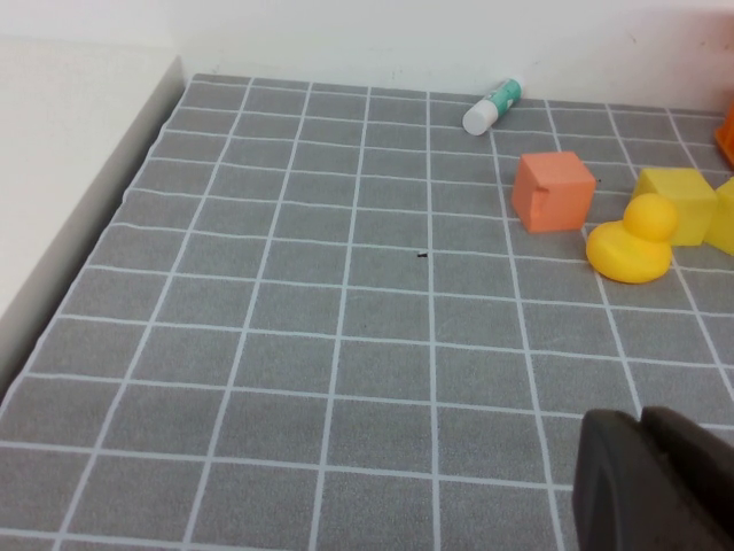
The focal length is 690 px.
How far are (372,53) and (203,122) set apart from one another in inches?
6.00

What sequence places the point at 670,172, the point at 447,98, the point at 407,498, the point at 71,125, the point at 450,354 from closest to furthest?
the point at 407,498
the point at 450,354
the point at 670,172
the point at 71,125
the point at 447,98

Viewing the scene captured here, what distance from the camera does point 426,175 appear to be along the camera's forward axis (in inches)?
19.45

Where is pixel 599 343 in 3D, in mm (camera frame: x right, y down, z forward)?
(126, 31, 371)

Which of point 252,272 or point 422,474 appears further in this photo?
point 252,272

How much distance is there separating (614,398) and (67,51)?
0.52 meters

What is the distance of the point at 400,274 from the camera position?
409 millimetres

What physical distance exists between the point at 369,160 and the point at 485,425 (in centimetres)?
24.6

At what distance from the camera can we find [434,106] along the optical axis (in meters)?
0.57

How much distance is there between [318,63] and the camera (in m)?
0.59

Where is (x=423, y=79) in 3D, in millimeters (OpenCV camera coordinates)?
(52, -174, 590)

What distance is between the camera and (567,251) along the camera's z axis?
431 millimetres

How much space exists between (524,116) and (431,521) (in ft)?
1.24

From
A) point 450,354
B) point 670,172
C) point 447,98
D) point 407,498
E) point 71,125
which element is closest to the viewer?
point 407,498

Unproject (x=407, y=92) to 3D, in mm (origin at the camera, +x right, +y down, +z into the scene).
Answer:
(39, -165, 594)

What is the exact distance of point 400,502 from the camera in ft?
0.97

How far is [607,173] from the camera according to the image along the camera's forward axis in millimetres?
503

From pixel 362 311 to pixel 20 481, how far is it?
0.600 ft

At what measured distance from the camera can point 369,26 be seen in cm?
56.6

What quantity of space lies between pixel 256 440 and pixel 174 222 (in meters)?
0.18

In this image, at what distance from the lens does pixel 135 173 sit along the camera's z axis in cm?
50.9

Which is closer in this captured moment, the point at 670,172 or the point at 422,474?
the point at 422,474

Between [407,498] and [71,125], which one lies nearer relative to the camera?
[407,498]
